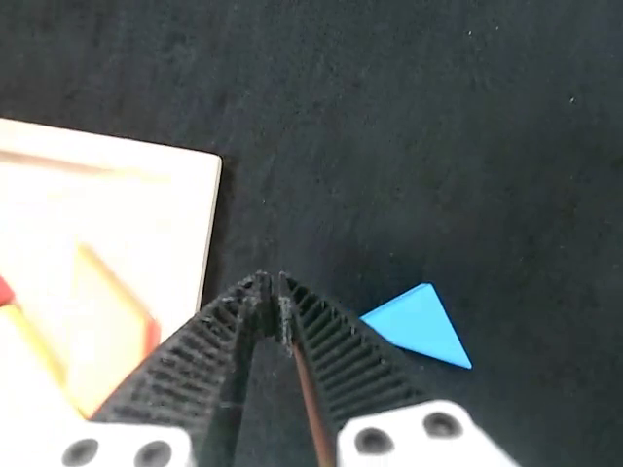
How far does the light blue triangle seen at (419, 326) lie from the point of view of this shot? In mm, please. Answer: About 157 mm from the camera.
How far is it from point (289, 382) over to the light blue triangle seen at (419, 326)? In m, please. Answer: I'd say 0.051 m.
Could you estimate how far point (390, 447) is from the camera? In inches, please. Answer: 3.0 in or so.
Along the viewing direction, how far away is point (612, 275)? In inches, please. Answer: I'd estimate 6.8 in.
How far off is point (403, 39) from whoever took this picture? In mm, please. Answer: Somewhere near 172 mm.
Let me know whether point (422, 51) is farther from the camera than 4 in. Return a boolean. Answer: True
